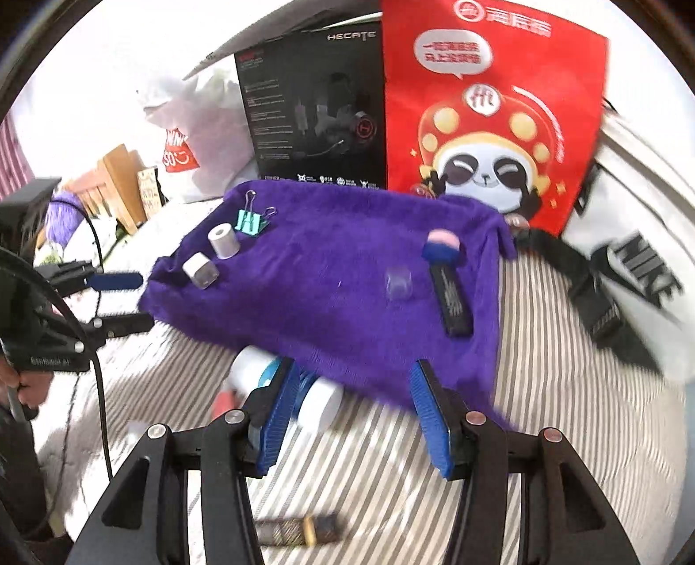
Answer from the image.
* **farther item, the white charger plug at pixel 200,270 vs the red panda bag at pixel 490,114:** The white charger plug.
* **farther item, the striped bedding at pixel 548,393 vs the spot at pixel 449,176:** The spot at pixel 449,176.
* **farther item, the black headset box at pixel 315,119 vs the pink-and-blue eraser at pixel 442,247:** The black headset box.
